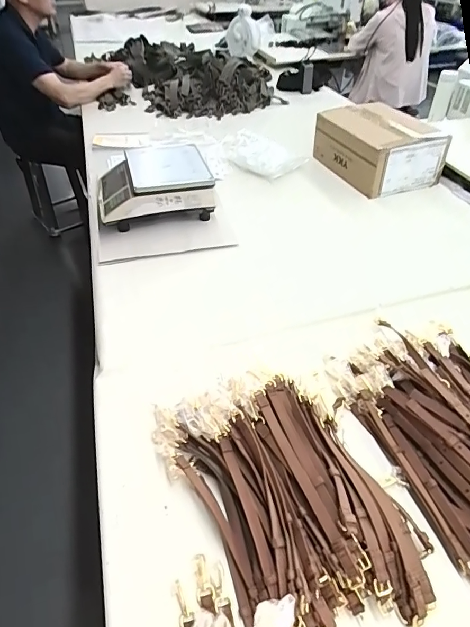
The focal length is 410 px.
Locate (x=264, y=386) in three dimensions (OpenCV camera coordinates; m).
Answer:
(0.050, 0.124, 0.704)

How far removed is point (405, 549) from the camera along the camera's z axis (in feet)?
1.762

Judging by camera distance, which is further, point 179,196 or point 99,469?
point 179,196

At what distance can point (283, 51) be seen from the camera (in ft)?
8.179

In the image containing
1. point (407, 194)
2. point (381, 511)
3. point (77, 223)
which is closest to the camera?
point (381, 511)

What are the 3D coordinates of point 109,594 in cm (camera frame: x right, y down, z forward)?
(-16.3, 36.5, 53.7)

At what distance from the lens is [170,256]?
1.062 metres

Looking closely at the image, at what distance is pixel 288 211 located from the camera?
1223 millimetres

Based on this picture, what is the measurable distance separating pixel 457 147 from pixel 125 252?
1887 millimetres

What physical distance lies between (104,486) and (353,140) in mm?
1176

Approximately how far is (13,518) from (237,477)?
1.527 meters

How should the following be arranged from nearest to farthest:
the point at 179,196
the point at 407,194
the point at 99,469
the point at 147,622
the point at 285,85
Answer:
the point at 147,622, the point at 99,469, the point at 179,196, the point at 407,194, the point at 285,85

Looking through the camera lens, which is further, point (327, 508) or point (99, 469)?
point (99, 469)

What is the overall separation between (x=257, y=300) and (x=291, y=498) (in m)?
0.608

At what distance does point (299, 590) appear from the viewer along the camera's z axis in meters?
0.496

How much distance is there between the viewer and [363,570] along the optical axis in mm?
509

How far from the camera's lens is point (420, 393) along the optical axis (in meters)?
0.683

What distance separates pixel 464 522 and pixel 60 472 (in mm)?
1621

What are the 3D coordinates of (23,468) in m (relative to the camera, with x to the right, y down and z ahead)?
(-0.868, 0.636, 1.696)

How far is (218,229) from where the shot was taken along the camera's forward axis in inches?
43.69

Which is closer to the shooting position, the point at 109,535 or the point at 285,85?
the point at 109,535

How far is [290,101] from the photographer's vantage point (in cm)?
186.3

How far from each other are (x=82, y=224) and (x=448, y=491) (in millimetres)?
2253
